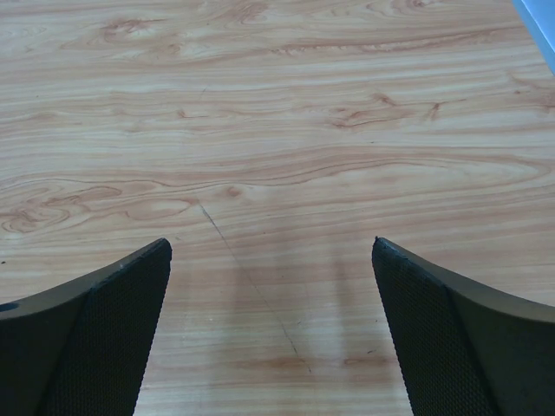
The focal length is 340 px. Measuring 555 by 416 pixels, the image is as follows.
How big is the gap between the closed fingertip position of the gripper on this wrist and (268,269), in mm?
61

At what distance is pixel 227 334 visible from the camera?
0.628 ft

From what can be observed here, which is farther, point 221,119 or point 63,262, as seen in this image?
point 221,119

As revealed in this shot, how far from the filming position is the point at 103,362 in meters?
0.092

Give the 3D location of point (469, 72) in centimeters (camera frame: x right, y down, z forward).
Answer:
(16.1, -11.0, 27.2)

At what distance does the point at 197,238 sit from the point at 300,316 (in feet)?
0.267

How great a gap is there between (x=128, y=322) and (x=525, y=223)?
23.7 centimetres

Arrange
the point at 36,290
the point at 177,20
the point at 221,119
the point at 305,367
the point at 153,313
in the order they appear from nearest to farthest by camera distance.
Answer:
1. the point at 153,313
2. the point at 305,367
3. the point at 36,290
4. the point at 221,119
5. the point at 177,20

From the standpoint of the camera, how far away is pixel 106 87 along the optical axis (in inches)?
10.97

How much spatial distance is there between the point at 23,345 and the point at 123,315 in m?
0.042

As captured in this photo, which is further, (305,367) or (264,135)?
(264,135)

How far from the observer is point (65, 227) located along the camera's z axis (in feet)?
0.736

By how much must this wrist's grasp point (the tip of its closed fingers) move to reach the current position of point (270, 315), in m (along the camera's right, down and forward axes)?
(0.000, 0.043, 0.047)

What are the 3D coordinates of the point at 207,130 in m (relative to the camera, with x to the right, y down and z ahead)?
(-0.050, -0.058, 0.255)

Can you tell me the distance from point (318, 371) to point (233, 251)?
8.5 cm

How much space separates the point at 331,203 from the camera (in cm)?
22.6

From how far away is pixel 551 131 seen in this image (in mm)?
245

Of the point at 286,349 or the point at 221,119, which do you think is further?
the point at 221,119

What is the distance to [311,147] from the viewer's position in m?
0.245

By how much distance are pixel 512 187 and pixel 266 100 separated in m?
0.187

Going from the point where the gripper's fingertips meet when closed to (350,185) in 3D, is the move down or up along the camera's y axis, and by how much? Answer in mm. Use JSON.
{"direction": "up", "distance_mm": 34}

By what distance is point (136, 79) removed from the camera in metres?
0.281

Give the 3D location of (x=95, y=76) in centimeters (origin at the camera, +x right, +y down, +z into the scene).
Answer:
(-15.2, -11.1, 28.4)

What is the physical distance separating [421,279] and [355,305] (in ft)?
0.327

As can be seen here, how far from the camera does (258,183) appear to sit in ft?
0.767

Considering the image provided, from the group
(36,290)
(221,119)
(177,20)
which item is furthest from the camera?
(177,20)

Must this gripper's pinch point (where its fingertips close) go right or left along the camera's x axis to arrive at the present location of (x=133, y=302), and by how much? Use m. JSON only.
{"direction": "left", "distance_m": 0.046}
